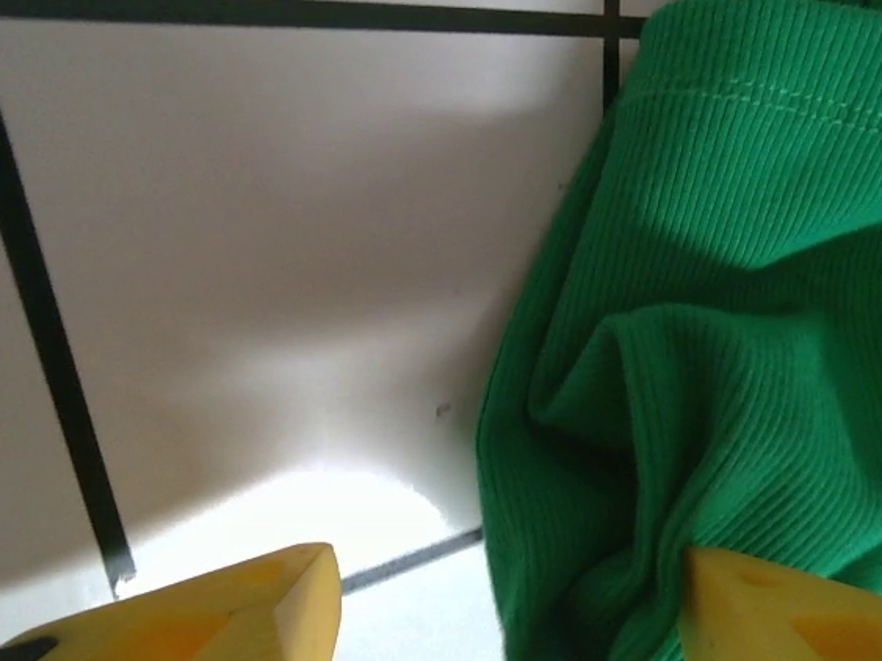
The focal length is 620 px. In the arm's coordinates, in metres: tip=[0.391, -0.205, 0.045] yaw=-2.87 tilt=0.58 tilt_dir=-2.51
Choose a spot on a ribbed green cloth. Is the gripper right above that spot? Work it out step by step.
Ribbed green cloth: pixel (749, 361)
Spot straight below the gripper: (413, 482)
Offset right in the image ≈ 0.037 m
Offset up in the image ≈ 0.031 m
Image right, in the arm's axes = (cos(yaw), sin(yaw)) = (cos(-2.87), sin(-2.87)) = (-0.963, -0.268)
Image up, in the arm's axes = (-sin(yaw), cos(yaw)) = (0.268, -0.963)
Move = offset right * image right + offset up * image up = 0.037 * (-0.963, -0.268) + 0.031 * (0.268, -0.963) = (-0.027, -0.040) m
New position = tip + move = (0.391, -0.205) + (-0.027, -0.040) = (0.364, -0.245) m
Distance to move = sqrt((-0.027)^2 + (-0.040)^2) = 0.048 m
Lined up (within 0.02 m)? 0.048 >= 0.02, so no
